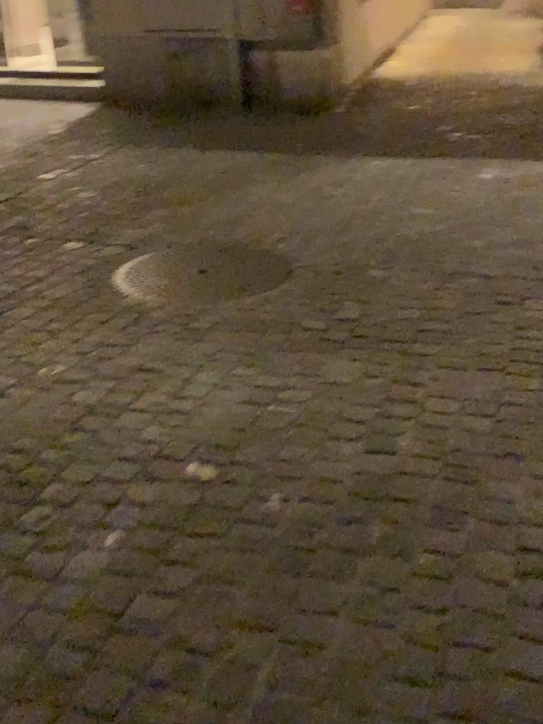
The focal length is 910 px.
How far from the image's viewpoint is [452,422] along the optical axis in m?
2.49

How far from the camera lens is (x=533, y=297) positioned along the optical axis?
131 inches

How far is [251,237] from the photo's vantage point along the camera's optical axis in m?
4.16

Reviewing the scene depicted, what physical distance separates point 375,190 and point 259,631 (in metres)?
3.36

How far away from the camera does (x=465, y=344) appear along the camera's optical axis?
2957 mm

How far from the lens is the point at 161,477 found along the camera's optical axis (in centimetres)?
229

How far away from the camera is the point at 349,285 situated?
11.6ft

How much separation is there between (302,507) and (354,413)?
1.57 ft

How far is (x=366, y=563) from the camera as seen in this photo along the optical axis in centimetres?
196

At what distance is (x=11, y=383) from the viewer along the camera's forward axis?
112 inches

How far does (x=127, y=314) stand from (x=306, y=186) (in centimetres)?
189

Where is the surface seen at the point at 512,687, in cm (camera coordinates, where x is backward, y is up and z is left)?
(-163, -59, -44)

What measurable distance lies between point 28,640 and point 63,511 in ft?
1.38

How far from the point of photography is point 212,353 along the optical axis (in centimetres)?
298

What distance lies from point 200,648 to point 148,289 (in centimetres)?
205

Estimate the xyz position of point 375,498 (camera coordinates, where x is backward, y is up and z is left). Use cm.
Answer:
(-217, -33, -25)

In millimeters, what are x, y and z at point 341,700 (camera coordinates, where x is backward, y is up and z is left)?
(-1627, -606, -125)

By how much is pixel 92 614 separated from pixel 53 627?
77 millimetres
